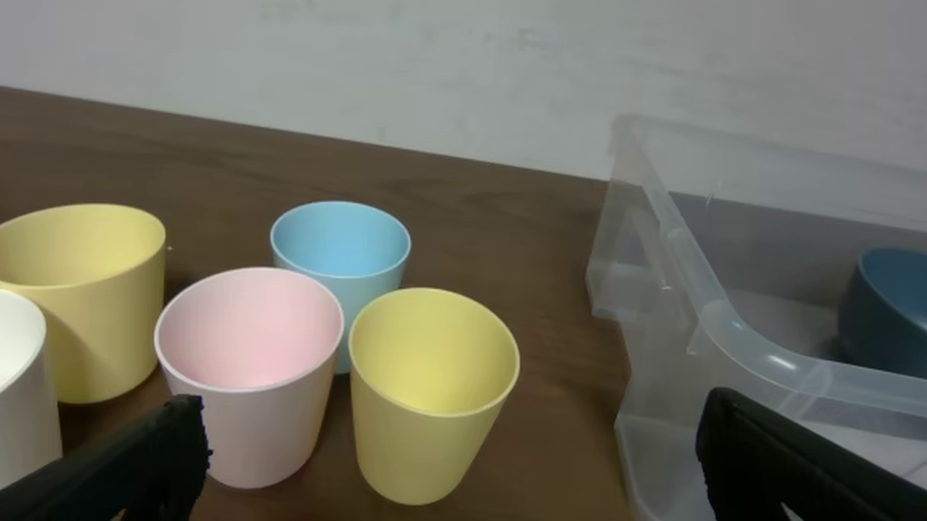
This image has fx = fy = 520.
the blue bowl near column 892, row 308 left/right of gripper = right
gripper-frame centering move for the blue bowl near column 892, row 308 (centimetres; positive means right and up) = 29.1, -11.5
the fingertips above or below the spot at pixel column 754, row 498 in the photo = above
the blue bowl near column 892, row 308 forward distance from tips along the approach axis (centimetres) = 20.6
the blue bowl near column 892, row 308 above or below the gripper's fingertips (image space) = above
